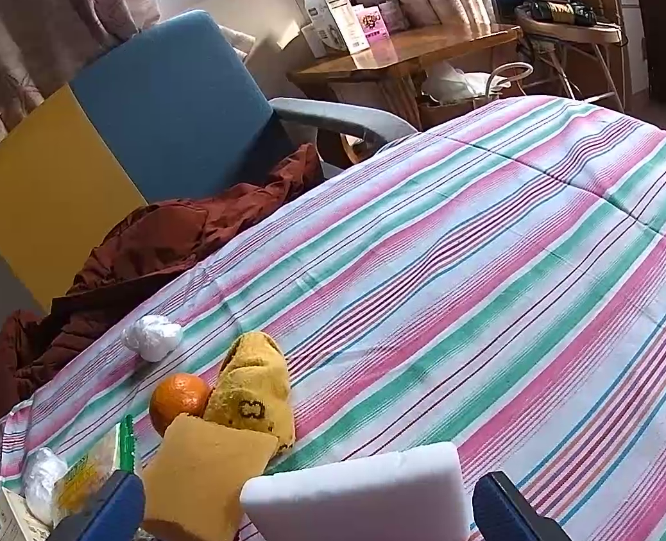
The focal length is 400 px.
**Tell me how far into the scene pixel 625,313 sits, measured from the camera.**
Around 205 mm.

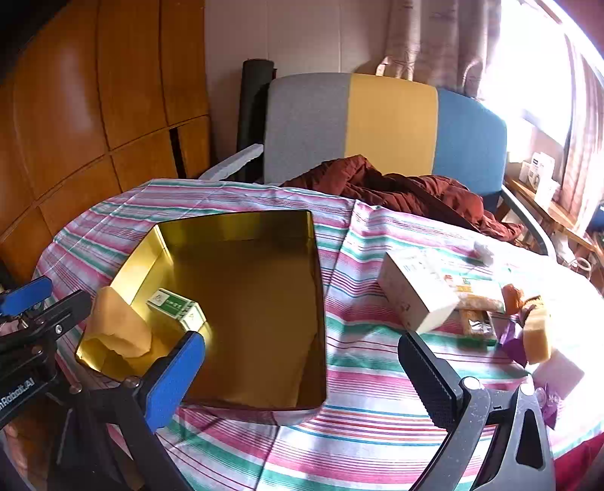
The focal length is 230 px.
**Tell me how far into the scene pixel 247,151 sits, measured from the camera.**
Around 879 mm.

